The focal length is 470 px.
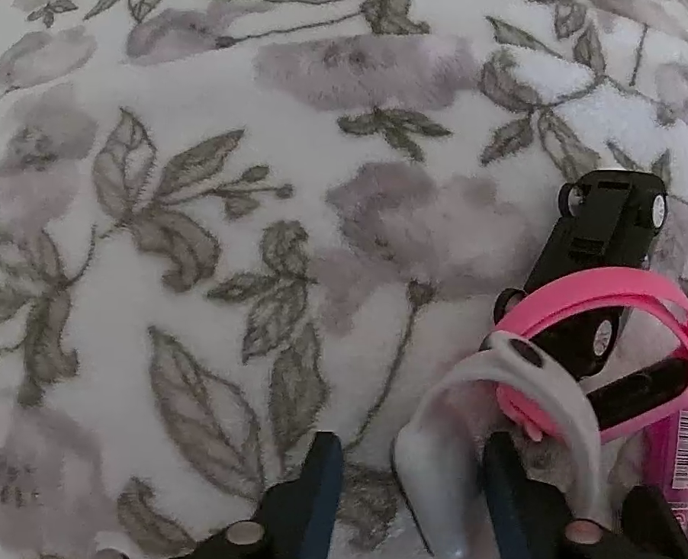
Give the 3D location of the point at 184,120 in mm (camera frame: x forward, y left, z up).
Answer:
(157, 59, 58)

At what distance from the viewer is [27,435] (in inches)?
5.01

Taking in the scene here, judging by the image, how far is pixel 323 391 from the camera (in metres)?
0.13

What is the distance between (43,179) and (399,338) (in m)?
0.15

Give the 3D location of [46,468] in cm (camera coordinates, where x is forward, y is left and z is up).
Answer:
(12.4, 10.2, -5.9)

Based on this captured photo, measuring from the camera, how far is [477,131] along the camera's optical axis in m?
0.16

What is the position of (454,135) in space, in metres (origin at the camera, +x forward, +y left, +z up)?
(0.156, -0.037, 0.051)

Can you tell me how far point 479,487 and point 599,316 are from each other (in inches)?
2.24

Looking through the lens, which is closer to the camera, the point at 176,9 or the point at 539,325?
the point at 539,325

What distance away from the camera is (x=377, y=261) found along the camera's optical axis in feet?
0.47

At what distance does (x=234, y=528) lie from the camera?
0.256 ft

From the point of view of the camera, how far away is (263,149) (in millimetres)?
155

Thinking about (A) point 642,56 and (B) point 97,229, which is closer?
(B) point 97,229

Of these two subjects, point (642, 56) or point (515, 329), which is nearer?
point (515, 329)

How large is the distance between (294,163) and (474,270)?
0.225 ft

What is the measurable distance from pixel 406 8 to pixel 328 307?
0.439 feet

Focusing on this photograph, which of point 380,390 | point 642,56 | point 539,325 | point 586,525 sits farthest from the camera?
point 642,56

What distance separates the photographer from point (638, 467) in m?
0.12

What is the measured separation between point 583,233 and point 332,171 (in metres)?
0.08

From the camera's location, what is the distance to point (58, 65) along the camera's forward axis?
174 mm

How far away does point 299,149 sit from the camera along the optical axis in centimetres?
15.5

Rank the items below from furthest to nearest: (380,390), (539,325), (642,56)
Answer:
(642,56)
(380,390)
(539,325)

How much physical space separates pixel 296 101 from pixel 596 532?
0.507 feet
